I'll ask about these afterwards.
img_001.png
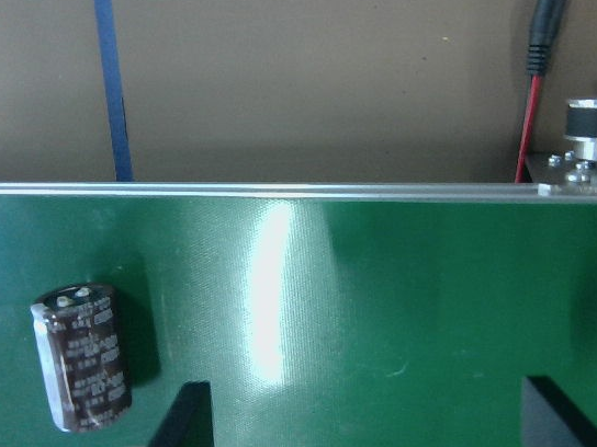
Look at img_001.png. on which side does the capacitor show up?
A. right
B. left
B. left

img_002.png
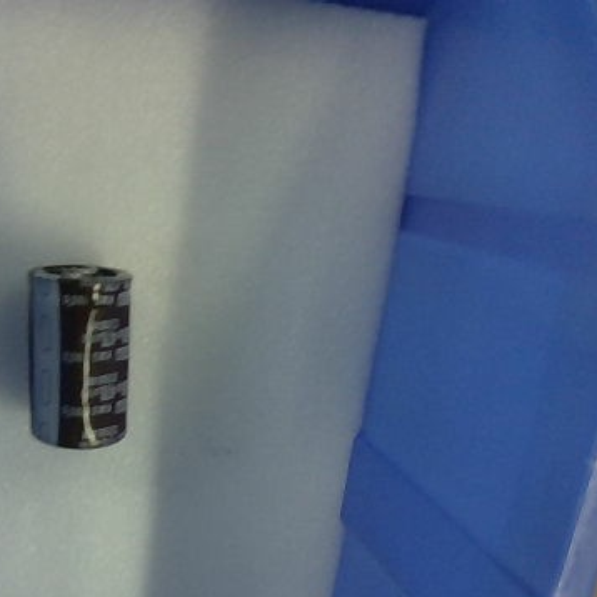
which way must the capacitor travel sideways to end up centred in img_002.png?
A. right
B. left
A. right

